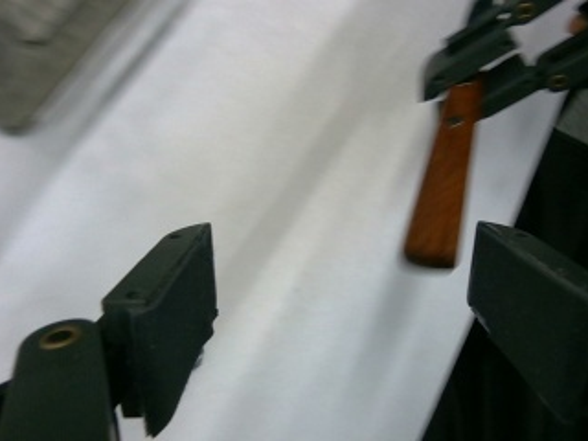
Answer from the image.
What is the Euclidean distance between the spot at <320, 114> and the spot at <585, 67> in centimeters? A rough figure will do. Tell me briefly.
A string stretched from the spot at <320, 114> to the spot at <585, 67> would measure 12 centimeters.
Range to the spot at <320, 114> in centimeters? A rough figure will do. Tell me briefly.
The distance from the camera to the spot at <320, 114> is 22 centimeters.
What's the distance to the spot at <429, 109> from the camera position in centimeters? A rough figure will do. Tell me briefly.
The spot at <429, 109> sits 23 centimeters from the camera.
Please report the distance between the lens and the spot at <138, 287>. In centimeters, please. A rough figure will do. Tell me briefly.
Along the camera's viewing axis, the spot at <138, 287> is 7 centimeters out.
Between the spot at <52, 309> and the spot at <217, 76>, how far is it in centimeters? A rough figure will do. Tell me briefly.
Going straight from the spot at <217, 76> to the spot at <52, 309> covers 14 centimeters.
